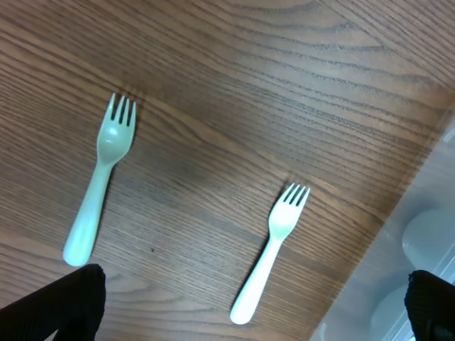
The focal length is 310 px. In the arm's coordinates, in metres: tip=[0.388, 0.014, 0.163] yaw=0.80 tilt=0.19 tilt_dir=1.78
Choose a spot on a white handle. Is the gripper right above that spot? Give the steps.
White handle: at (247, 301)
Where the gripper would land: (235, 152)
Gap right in the picture: about 0.011 m
Gap up in the picture: about -0.147 m
Picture right, in the arm's axes = (cos(yaw), sin(yaw)) = (cos(0.80), sin(0.80)) = (0.697, 0.717)
Picture up, in the arm's axes = (-sin(yaw), cos(yaw)) = (-0.717, 0.697)
Move = gap right * picture right + gap up * picture up = 0.011 * (0.697, 0.717) + (-0.147) * (-0.717, 0.697) = (0.113, -0.095) m
Target = tip + move = (0.388, 0.014) + (0.113, -0.095) = (0.501, -0.081) m
Length of the move = sqrt(0.113^2 + (-0.095)^2) = 0.148 m
Lined up (within 0.02 m)? 0.148 >= 0.02, so no
